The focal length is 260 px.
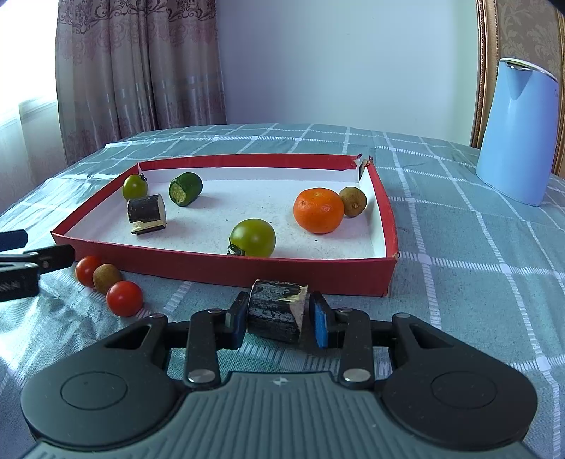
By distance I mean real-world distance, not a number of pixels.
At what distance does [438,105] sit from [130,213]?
106.9 centimetres

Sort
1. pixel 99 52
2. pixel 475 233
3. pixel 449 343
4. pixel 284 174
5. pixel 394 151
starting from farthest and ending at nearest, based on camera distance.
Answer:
pixel 99 52 → pixel 394 151 → pixel 284 174 → pixel 475 233 → pixel 449 343

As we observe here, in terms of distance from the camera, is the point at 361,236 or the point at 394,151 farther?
the point at 394,151

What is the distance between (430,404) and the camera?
42 mm

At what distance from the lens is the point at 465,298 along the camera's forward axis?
6.31 inches

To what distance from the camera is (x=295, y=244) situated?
22.4 centimetres

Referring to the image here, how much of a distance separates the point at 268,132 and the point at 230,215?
0.357 meters

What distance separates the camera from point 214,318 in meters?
0.092

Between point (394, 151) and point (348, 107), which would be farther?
point (348, 107)

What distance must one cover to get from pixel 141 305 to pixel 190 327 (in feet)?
0.358

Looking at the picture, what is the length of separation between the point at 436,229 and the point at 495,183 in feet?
0.755

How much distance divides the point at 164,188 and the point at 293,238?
8.19 inches

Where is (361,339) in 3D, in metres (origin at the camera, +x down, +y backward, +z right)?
(0.032, -0.074, 0.025)

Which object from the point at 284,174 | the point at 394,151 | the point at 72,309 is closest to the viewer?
the point at 72,309

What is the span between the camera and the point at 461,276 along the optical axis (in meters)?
0.179

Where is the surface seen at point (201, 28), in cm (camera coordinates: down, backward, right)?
(-107.8, -101.4, -41.1)

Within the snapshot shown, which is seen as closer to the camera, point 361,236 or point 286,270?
point 286,270

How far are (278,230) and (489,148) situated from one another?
400 millimetres

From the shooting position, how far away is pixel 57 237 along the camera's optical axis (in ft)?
0.637

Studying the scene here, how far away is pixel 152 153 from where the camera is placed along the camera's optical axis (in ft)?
1.618

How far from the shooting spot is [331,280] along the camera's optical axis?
0.536ft

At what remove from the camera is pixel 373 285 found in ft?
0.536

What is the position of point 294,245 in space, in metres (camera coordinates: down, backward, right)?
(0.008, -0.223, 0.012)
